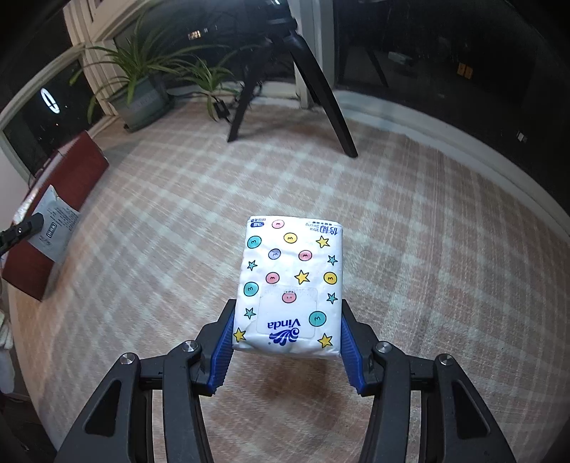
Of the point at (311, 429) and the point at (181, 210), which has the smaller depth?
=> The point at (311, 429)
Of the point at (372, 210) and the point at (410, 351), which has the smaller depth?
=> The point at (410, 351)
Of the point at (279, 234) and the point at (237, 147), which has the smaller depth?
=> The point at (279, 234)
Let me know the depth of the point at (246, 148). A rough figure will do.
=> 27 centimetres
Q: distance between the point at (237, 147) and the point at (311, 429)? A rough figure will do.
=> 32 centimetres
